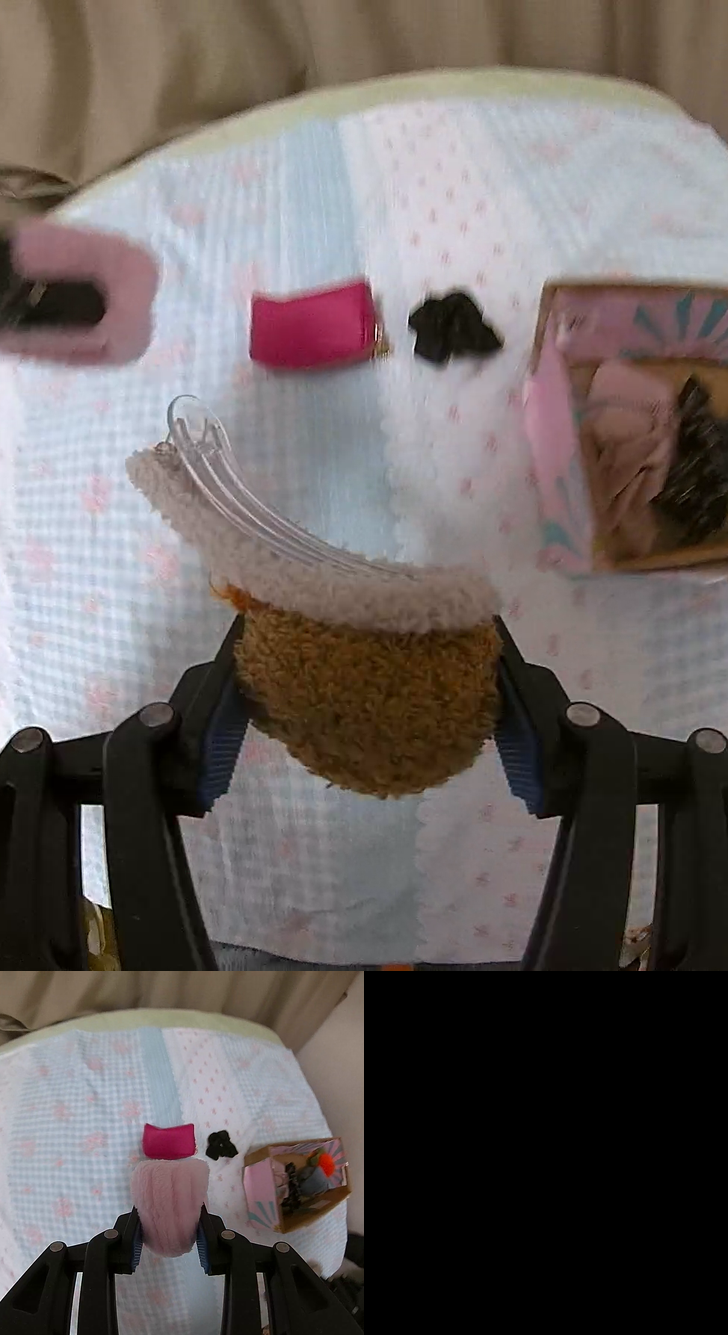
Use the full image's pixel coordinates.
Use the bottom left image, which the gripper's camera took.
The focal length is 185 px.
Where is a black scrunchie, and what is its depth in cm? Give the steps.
Position in the image: (221, 1145)
Endpoints: (218, 1131), (222, 1157)
Size in pixels = √((222 − 218)² + (1157 − 1131)²) = 26 px
Physical size ≈ 5.4 cm
Depth = focal length × physical size / size in pixels = 185 × 5.4 / 26 = 38.4 cm
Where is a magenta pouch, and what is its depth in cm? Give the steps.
Position in the image: (169, 1145)
Endpoints: (142, 1142), (195, 1142)
Size in pixels = 195 − 142 = 53 px
Physical size ≈ 10.0 cm
Depth = focal length × physical size / size in pixels = 185 × 10.0 / 53 = 34.9 cm
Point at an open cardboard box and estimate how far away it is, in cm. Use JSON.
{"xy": [296, 1185], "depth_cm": 35.5}
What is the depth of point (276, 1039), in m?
0.564
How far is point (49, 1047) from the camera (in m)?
0.381
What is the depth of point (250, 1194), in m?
0.364
